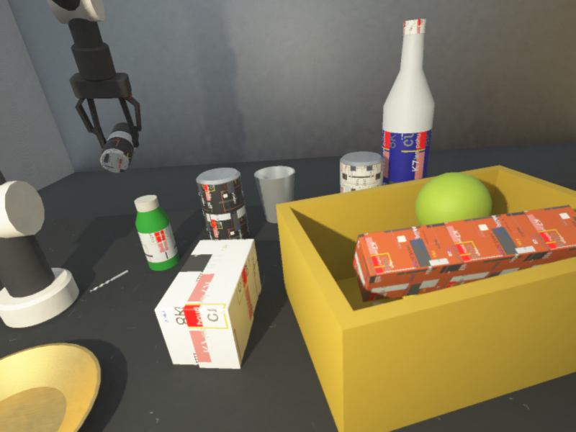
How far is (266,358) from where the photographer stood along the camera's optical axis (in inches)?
12.91

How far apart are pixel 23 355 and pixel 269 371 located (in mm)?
251

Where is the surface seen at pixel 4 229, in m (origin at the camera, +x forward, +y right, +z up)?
(0.352, -0.307, -0.014)

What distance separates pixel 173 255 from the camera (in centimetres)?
48.9

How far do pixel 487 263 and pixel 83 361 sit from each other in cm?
37.6

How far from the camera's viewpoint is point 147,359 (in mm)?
339

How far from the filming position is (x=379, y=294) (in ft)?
0.90

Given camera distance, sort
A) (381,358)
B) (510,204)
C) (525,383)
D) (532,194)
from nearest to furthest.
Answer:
1. (381,358)
2. (525,383)
3. (532,194)
4. (510,204)

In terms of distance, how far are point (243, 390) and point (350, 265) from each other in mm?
196

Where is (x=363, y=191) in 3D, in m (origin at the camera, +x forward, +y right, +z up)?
(0.386, 0.089, 0.030)

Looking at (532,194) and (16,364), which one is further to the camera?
(532,194)

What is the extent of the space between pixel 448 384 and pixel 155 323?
0.31 metres

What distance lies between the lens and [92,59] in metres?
0.62

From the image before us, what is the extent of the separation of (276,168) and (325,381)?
1.331 feet

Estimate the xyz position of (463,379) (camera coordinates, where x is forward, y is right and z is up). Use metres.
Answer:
(0.250, 0.135, -0.125)

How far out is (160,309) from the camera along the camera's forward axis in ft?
0.96

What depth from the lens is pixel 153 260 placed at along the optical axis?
18.82 inches

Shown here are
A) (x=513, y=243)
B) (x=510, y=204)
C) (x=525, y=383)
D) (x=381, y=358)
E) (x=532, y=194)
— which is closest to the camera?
(x=381, y=358)

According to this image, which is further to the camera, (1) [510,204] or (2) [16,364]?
(1) [510,204]

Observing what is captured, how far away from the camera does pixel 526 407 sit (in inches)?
10.35

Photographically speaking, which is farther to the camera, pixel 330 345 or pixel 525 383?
pixel 525 383

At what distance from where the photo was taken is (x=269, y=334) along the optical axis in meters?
0.36

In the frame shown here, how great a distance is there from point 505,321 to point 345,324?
124 mm
